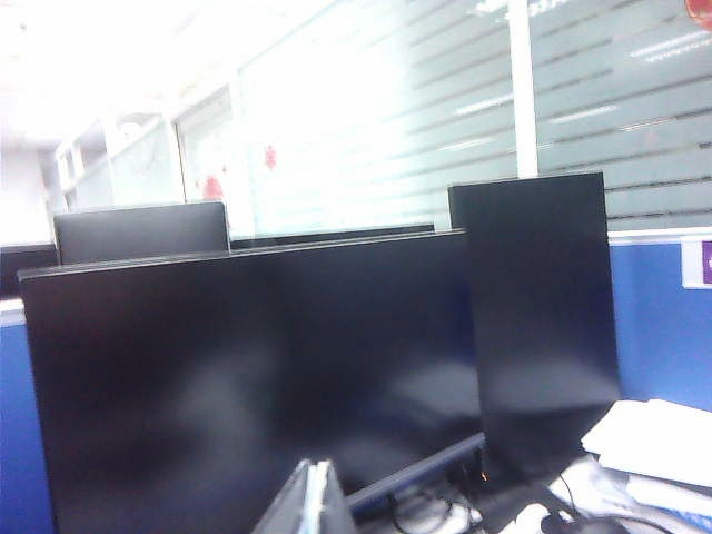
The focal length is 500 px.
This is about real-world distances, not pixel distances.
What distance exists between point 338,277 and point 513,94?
0.781m

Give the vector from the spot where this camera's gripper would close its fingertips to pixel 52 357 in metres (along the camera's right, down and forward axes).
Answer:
(-0.281, 0.045, 0.376)

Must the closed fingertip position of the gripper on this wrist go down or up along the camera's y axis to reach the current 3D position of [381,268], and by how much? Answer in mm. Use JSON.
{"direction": "up", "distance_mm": 38}

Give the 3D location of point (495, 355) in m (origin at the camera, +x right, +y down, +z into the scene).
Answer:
(0.222, 0.149, 0.864)

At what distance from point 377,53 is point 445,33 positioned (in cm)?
25.9

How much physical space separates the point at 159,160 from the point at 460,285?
238.6 centimetres

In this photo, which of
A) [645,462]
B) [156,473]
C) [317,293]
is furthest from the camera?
[645,462]

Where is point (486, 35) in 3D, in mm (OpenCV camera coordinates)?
(295, -568, 1236)

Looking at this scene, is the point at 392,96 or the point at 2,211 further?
the point at 2,211

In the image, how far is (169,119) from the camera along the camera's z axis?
261.3 centimetres

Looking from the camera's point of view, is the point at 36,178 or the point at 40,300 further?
the point at 36,178

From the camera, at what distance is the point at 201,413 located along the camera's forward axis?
0.559m

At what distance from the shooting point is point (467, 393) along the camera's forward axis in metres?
0.833

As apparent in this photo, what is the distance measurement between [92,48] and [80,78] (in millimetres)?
256

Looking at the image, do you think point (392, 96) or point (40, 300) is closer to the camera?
point (40, 300)

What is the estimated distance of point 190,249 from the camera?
91.2 centimetres

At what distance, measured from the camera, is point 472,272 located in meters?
0.833

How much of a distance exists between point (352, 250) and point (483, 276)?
27.2 cm

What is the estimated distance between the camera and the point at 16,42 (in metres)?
2.688

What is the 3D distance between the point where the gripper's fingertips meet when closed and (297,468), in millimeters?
584

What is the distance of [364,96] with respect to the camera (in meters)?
1.576

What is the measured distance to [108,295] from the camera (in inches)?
19.59

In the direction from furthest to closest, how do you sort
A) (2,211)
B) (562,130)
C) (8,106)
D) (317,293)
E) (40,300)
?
1. (2,211)
2. (8,106)
3. (562,130)
4. (317,293)
5. (40,300)

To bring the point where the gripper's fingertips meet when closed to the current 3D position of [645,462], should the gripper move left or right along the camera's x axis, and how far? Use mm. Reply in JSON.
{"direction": "right", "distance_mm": 422}

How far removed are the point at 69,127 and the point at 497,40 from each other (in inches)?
117.24

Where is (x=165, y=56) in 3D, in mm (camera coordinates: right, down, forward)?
(-1039, -1101, 2633)

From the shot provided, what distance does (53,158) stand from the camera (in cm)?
344.5
